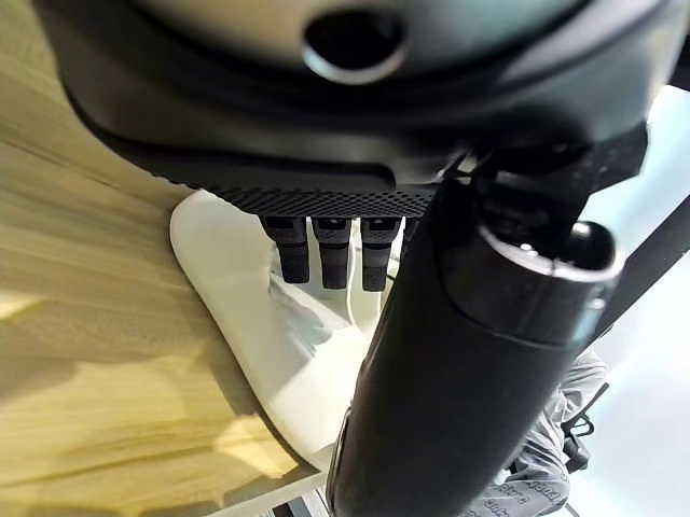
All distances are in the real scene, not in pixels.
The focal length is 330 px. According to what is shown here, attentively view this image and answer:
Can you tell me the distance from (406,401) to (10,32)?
0.812 ft

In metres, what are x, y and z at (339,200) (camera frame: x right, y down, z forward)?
(-0.005, -0.016, 0.077)

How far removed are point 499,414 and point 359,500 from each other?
0.051 m

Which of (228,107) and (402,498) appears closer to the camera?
(228,107)

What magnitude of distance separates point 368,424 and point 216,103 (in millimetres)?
69

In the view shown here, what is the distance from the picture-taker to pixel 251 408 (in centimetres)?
16.2

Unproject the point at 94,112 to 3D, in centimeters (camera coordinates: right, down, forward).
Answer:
(-4.0, -2.4, 4.9)

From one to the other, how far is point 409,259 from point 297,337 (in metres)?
0.143

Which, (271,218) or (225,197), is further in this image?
(271,218)

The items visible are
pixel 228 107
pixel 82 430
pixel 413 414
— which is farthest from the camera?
pixel 82 430

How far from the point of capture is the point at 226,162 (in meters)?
0.055

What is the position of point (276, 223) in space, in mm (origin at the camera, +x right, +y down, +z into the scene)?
(-34, -19, 133)

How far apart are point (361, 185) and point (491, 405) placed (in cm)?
4.6

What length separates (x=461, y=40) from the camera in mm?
37

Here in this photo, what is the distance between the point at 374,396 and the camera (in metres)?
0.073

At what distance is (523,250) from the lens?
0.165 feet

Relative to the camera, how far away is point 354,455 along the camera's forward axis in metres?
0.083

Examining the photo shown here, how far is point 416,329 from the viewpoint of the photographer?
0.060 metres

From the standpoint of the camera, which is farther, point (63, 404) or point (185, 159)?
point (63, 404)

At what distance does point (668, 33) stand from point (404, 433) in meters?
0.075

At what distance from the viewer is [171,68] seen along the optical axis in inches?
1.63

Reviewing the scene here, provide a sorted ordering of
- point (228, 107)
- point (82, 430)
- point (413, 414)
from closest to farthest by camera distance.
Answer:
1. point (228, 107)
2. point (413, 414)
3. point (82, 430)

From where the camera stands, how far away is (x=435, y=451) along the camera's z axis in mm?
68
